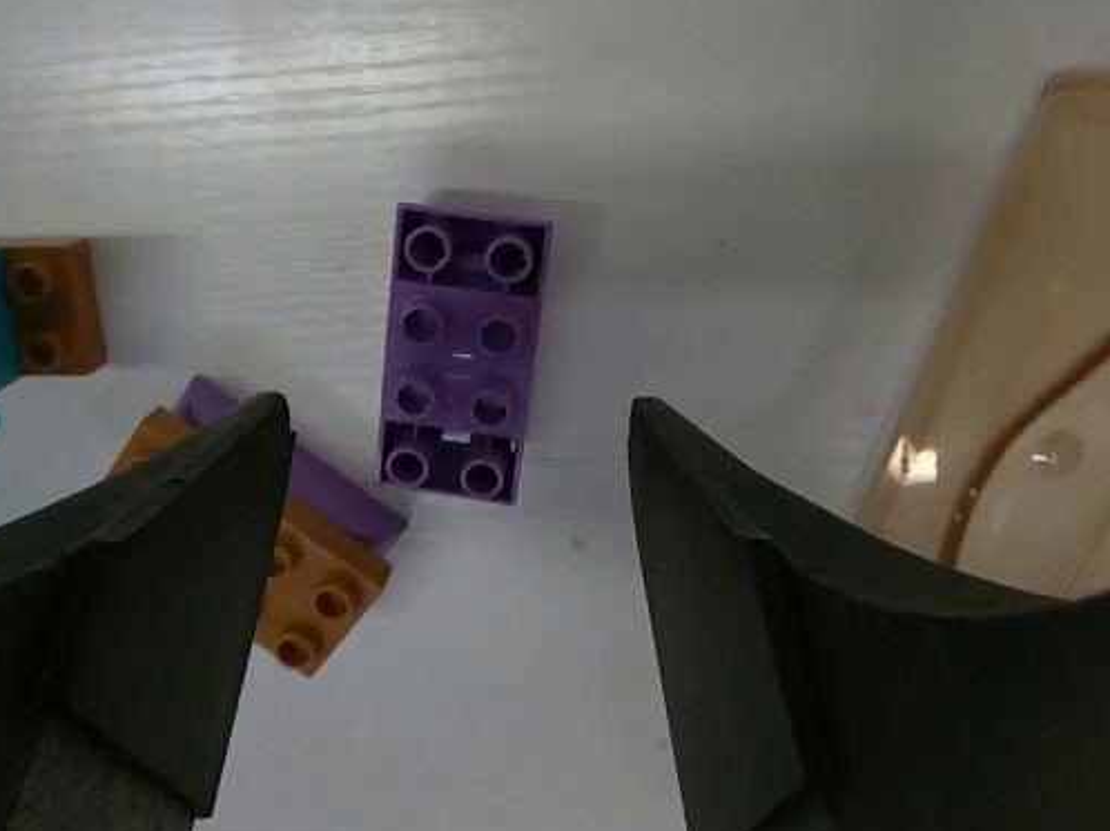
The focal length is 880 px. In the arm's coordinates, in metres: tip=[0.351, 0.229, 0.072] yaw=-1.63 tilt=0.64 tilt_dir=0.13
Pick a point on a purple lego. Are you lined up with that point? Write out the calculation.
Purple lego: pixel (466, 270)
Spot straight below the gripper: (485, 359)
Error right in the picture ~ -0.003 m
Error up in the picture ~ 0.018 m
Picture right, in the arm's axes = (cos(yaw), sin(yaw)) = (cos(-1.63), sin(-1.63)) = (-0.059, -0.998)
Picture up, in the arm's axes = (-sin(yaw), cos(yaw)) = (0.998, -0.059)
Move = error right * picture right + error up * picture up = -0.003 * (-0.059, -0.998) + 0.018 * (0.998, -0.059) = (0.018, 0.002) m
Goal = tip + move = (0.351, 0.229) + (0.018, 0.002) = (0.369, 0.231) m
Distance to move = sqrt(0.018**2 + 0.002**2) = 0.018 m
Lined up (within 0.02 m)? 0.018 < 0.02, so yes
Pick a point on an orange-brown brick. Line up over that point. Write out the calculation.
Orange-brown brick: pixel (324, 582)
Spot straight below the gripper: (485, 359)
Error right in the picture ~ -0.033 m
Error up in the picture ~ -0.049 m
Picture right, in the arm's axes = (cos(yaw), sin(yaw)) = (cos(-1.63), sin(-1.63)) = (-0.059, -0.998)
Picture up, in the arm's axes = (-sin(yaw), cos(yaw)) = (0.998, -0.059)
Move = error right * picture right + error up * picture up = -0.033 * (-0.059, -0.998) + (-0.049) * (0.998, -0.059) = (-0.047, 0.036) m
Goal = tip + move = (0.351, 0.229) + (-0.047, 0.036) = (0.304, 0.265) m
Distance to move = sqrt((-0.047)**2 + 0.036**2) = 0.059 m
Already lined up (within 0.02 m)? 0.059 >= 0.02, so no
